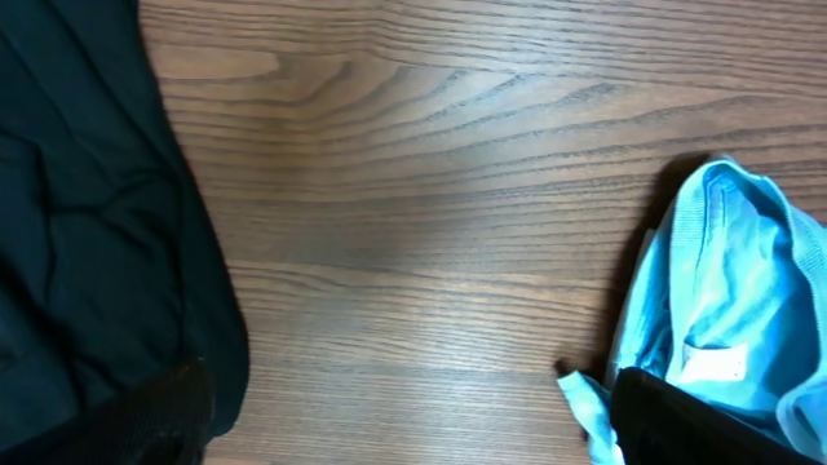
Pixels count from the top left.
I need to know whether the black garment at x=119, y=308 is less than 15 centimeters from the hand's fingertips. Yes or no?
no
Is the small white label less than 50 centimeters away from the gripper tips or not? Yes or no?
yes
Would the hand remain short of the cloth at x=721, y=328 following a 5.8 centimeters forward move along its axis? Yes or no?
yes
In the left-right direction, how far is the cloth at x=721, y=328 from the fingers, in cm? Just the number. Count right as positive.
18.7
